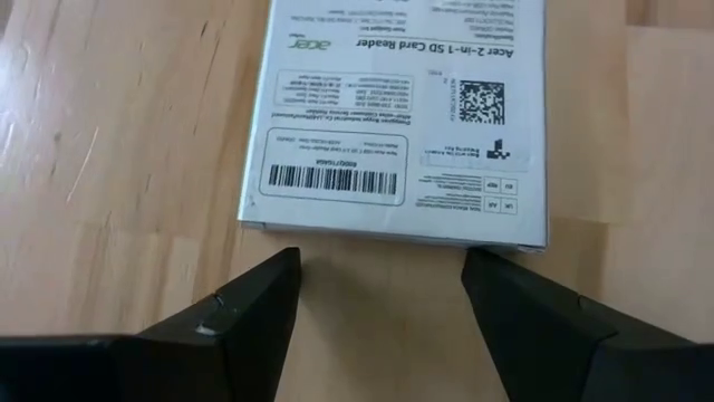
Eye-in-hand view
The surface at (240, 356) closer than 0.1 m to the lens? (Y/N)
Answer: Y
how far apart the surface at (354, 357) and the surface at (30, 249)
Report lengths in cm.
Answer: 10.1 cm
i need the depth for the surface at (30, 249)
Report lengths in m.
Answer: 0.106 m
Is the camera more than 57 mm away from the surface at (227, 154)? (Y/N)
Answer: Y
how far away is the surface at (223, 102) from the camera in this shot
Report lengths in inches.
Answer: 4.4 in
